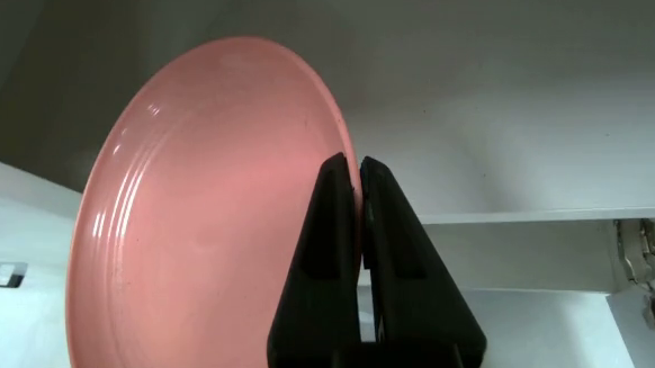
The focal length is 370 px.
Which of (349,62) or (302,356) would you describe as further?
(349,62)

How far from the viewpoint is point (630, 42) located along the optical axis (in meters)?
0.196

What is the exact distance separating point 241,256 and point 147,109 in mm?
87

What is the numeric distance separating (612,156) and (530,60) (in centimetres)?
7.1

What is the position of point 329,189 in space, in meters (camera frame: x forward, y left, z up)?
(0.102, 0.000, -0.002)

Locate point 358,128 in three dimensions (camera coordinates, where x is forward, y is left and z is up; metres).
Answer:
(0.246, -0.021, 0.037)

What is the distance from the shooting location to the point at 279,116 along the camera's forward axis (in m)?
0.149

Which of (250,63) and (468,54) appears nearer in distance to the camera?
(250,63)

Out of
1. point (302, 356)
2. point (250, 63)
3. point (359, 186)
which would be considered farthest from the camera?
point (250, 63)

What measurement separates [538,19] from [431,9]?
68 mm

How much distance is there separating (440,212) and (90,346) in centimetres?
18.7

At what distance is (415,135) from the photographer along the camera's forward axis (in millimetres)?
228

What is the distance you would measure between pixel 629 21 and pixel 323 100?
19.6cm

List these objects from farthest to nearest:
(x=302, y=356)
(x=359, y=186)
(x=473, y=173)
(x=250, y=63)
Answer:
(x=473, y=173), (x=250, y=63), (x=359, y=186), (x=302, y=356)

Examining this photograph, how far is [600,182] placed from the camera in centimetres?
18.3

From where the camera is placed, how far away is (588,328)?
18.79 inches

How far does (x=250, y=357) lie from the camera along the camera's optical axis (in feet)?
0.451

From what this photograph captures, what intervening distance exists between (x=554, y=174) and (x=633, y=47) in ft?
0.273

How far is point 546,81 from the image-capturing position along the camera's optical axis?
20.7 centimetres

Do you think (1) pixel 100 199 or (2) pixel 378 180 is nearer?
(2) pixel 378 180

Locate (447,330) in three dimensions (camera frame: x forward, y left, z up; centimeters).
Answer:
(6.9, -2.2, -2.8)

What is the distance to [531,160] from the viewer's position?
19.8 centimetres

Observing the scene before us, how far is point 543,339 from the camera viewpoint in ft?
1.614
